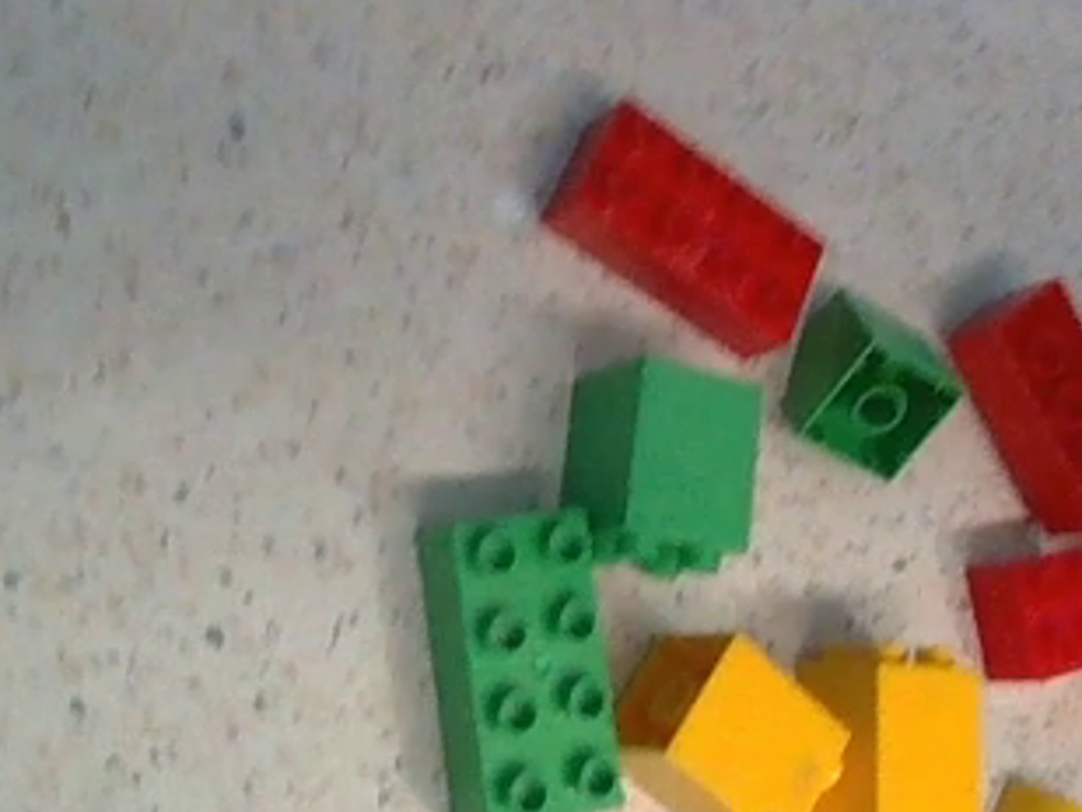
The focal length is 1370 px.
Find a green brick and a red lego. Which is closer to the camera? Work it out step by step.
Green brick: pixel (519, 659), depth ≈ 27.9 cm
Red lego: pixel (642, 197), depth ≈ 31.3 cm
Depths: 27.9 < 31.3
Closer: green brick
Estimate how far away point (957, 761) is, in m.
0.32
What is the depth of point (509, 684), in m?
0.28
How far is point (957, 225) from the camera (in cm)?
39.1
